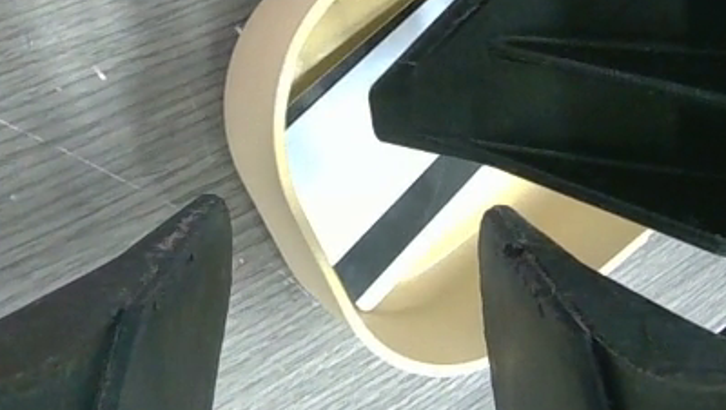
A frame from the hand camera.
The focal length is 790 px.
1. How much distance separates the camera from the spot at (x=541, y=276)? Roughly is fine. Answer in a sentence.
From the lens, the spot at (x=541, y=276) is about 10 centimetres away.
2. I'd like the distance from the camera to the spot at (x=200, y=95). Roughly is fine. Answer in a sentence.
The camera is separated from the spot at (x=200, y=95) by 19 centimetres.
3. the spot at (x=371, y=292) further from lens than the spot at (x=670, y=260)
No.
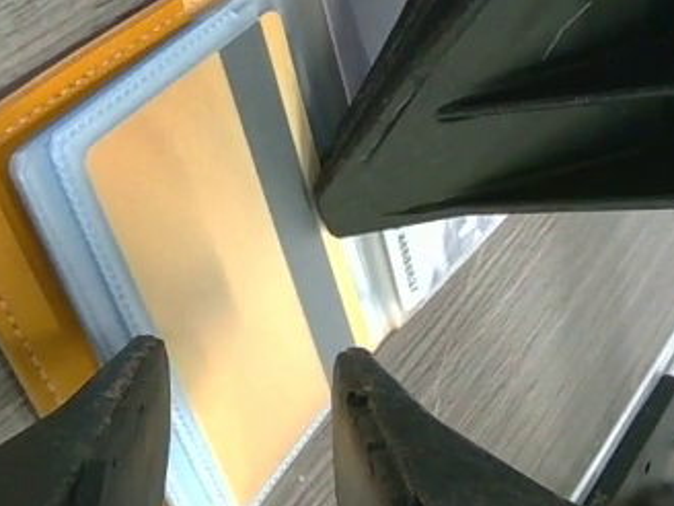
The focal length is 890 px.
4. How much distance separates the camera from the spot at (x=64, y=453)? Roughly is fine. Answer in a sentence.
From the lens, the spot at (x=64, y=453) is about 9 centimetres away.
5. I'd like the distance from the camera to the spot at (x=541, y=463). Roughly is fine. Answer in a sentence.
The camera is separated from the spot at (x=541, y=463) by 33 centimetres.
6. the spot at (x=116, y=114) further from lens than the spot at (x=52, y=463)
Yes.
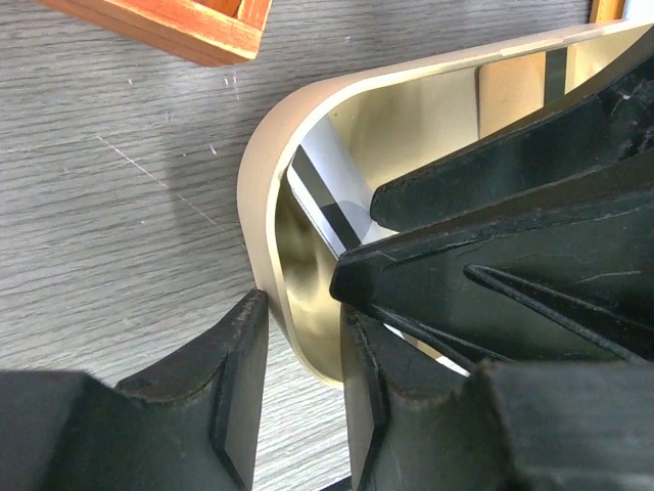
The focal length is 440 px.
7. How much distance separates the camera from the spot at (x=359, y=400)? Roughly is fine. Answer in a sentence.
From the lens, the spot at (x=359, y=400) is about 9 centimetres away.
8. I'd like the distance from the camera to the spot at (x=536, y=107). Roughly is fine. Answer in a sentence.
The camera is separated from the spot at (x=536, y=107) by 20 centimetres.
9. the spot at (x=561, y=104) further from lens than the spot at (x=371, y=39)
No.
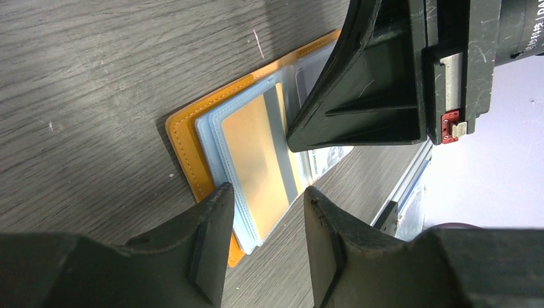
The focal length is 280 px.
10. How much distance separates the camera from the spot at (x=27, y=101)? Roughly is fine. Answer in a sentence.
From the lens, the spot at (x=27, y=101) is about 9 centimetres away.
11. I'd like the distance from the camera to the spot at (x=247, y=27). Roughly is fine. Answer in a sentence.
The camera is separated from the spot at (x=247, y=27) by 15 centimetres.
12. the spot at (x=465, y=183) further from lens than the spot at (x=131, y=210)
Yes.
